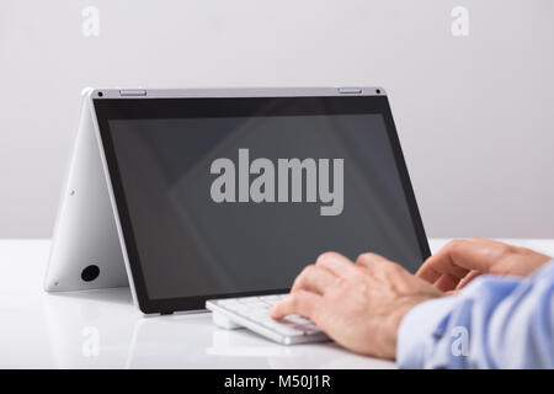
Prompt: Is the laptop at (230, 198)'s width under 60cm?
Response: Yes.

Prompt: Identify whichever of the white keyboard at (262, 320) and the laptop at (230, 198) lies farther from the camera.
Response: The laptop.

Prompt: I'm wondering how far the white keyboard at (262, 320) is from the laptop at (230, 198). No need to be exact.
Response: 24cm.

